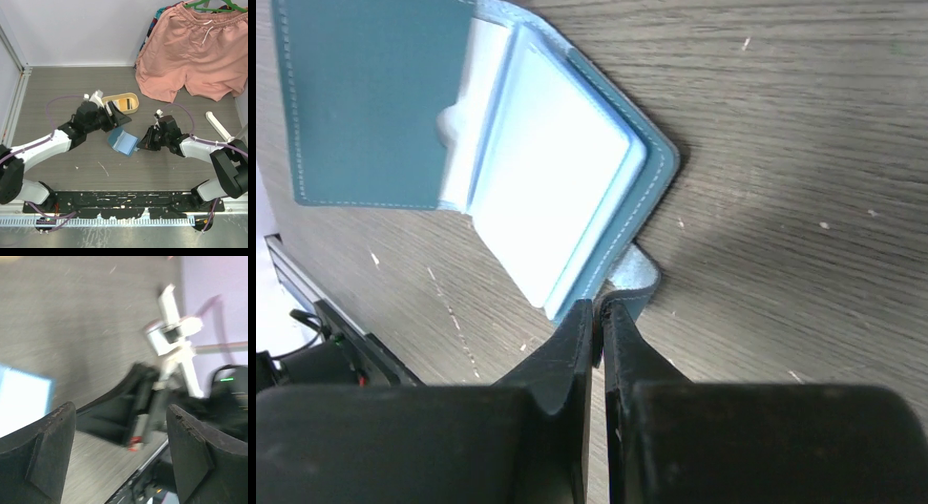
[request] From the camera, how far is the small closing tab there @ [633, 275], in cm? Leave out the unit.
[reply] 16.8
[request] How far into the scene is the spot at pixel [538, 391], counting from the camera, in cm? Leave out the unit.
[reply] 7.6
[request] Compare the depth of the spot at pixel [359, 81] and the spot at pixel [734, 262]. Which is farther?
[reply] spot at pixel [359, 81]
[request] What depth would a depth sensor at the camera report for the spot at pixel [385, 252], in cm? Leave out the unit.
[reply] 35.2
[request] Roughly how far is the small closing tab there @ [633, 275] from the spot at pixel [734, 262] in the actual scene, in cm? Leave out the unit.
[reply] 4.1
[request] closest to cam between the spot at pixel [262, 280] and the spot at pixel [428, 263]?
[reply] spot at pixel [428, 263]
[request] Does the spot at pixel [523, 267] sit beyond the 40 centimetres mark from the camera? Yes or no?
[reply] No.
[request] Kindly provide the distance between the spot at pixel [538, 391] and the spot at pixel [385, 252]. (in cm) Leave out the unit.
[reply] 31.4
